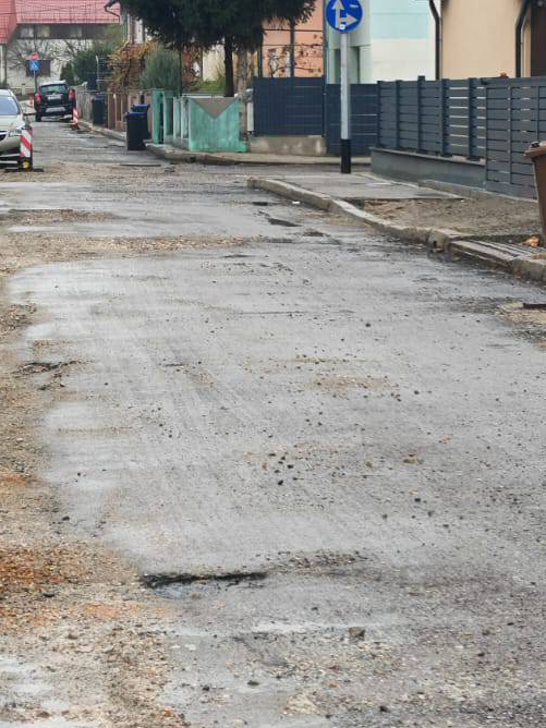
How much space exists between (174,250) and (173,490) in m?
13.2

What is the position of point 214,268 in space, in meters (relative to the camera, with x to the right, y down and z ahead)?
(-0.57, -0.92, 19.82)

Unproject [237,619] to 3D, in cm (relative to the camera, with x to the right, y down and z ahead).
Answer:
(-12, 84, 675)

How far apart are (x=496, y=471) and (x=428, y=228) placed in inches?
565

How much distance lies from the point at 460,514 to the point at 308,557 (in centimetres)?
96

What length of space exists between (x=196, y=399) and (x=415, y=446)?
1900 mm

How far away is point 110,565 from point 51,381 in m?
4.73

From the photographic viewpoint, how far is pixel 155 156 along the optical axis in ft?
172

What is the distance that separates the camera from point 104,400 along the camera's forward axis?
37.5 ft

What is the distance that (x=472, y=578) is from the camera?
7254mm

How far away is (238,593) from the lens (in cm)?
710

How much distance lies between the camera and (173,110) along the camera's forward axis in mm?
57197

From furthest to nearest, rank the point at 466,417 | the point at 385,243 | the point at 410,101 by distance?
the point at 410,101, the point at 385,243, the point at 466,417

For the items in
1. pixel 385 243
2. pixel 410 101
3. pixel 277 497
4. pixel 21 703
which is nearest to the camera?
pixel 21 703

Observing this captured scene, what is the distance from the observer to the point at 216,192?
3422cm

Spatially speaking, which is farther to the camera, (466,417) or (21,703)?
(466,417)

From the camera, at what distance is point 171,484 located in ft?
29.6

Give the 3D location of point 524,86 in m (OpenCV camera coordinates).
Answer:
(3.41, -3.76, 27.98)

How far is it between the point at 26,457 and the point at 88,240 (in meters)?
13.8

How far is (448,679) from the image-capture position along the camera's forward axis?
6.01 m

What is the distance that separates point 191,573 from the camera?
738cm

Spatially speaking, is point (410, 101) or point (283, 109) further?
point (283, 109)

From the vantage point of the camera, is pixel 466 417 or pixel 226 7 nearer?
pixel 466 417
